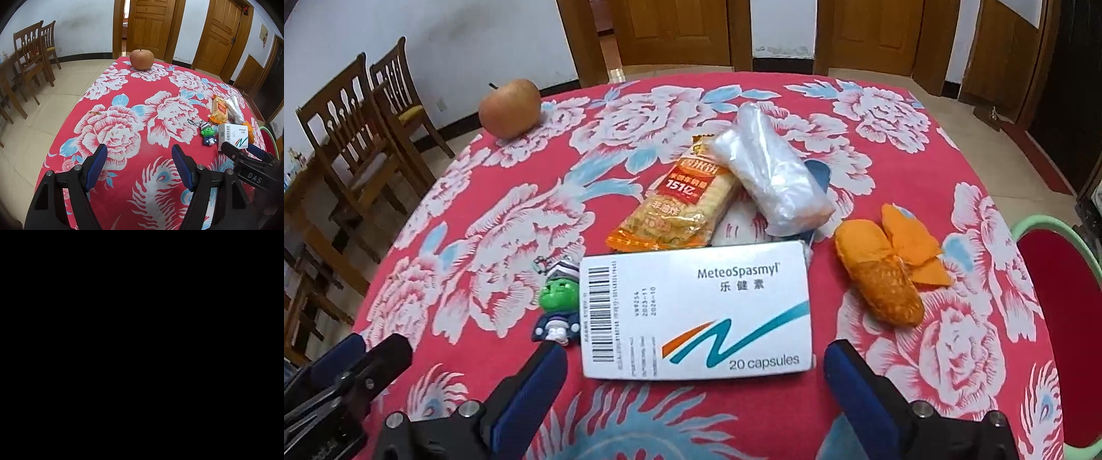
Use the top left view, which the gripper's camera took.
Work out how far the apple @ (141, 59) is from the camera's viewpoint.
approximately 264 millimetres
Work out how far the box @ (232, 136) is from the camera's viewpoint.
approximately 143 millimetres
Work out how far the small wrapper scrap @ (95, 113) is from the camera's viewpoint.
approximately 182 millimetres
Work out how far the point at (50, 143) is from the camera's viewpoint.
approximately 655 millimetres
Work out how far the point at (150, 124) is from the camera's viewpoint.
approximately 179 millimetres
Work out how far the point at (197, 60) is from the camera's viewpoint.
approximately 1495 millimetres
